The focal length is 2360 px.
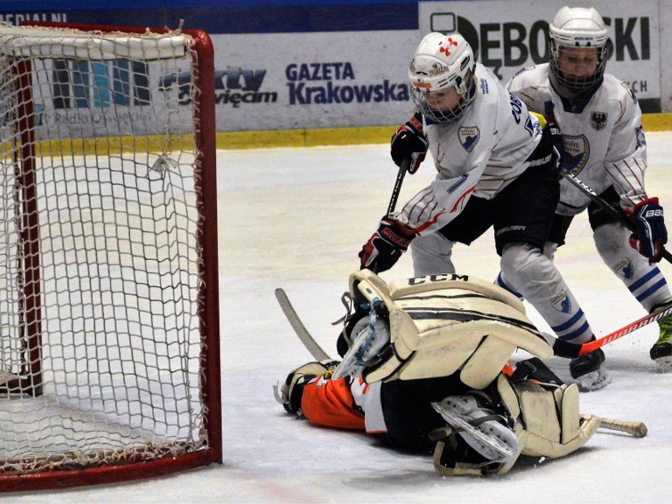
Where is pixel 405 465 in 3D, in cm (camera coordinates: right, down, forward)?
(15, 46, 512)

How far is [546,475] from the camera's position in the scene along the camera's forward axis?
4893 millimetres

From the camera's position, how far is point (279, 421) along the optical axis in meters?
5.93

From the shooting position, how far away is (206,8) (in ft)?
59.8

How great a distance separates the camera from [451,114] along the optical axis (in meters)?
6.04

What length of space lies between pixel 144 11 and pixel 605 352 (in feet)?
36.3

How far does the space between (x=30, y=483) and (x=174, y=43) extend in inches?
36.9

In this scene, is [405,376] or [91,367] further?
[91,367]

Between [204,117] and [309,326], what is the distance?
10.3ft

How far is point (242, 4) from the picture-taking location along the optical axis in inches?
719

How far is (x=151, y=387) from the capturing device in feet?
21.4

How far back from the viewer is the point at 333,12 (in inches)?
723

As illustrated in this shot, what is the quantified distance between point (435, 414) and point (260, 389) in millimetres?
1512

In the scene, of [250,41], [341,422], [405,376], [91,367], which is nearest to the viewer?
[405,376]

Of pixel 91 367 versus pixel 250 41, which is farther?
pixel 250 41

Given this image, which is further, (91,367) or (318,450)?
(91,367)

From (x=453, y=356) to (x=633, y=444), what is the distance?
709mm

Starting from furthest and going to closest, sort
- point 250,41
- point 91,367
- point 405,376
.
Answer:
point 250,41, point 91,367, point 405,376

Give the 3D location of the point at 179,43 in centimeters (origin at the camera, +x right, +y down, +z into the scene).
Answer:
(-32, -42, 479)

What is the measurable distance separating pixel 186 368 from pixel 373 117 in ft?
44.4

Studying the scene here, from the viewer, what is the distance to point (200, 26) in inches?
719

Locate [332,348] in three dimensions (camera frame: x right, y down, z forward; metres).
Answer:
(-0.01, 0.30, 7.46)

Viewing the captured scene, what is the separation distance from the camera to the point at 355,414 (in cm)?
560
